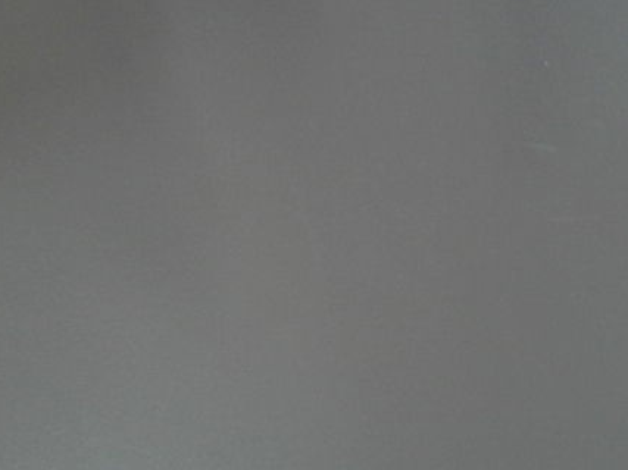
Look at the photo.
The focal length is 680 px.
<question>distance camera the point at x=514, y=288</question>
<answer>22.5cm</answer>
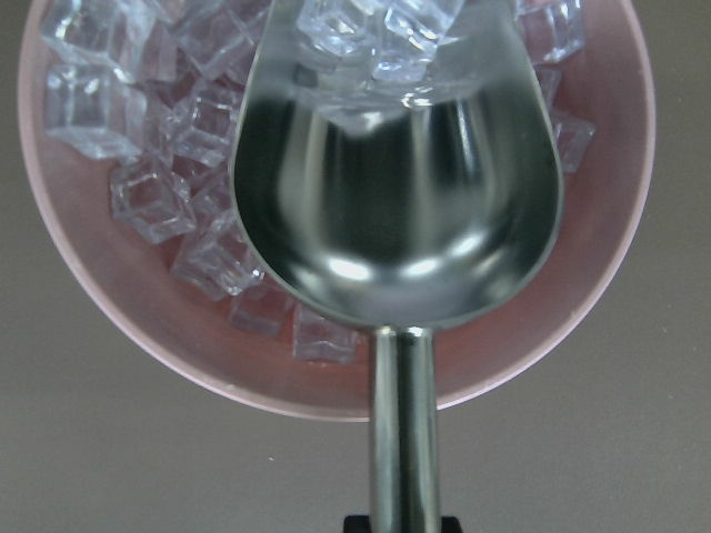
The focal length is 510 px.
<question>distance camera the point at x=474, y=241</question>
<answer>16.9cm</answer>
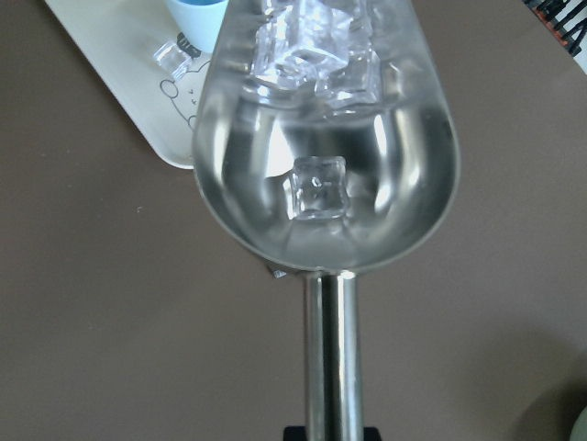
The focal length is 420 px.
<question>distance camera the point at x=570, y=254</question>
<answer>37.3cm</answer>
